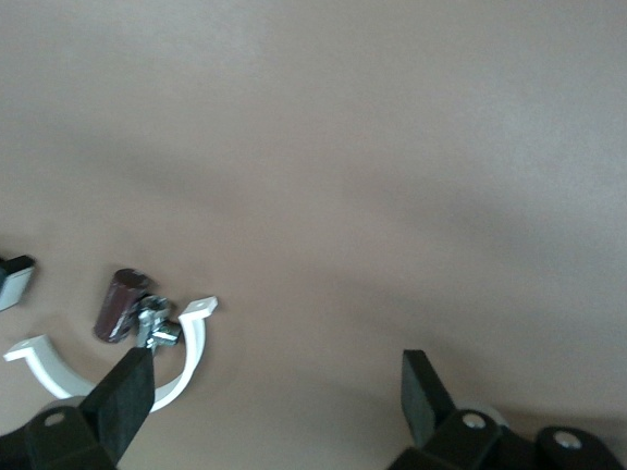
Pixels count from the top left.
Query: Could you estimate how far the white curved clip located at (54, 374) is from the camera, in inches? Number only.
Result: 15.3
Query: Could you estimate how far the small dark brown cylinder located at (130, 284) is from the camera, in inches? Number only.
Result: 14.0
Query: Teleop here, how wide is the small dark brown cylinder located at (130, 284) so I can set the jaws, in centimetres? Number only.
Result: 2.6
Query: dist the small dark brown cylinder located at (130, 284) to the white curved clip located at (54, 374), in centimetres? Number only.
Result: 12.9
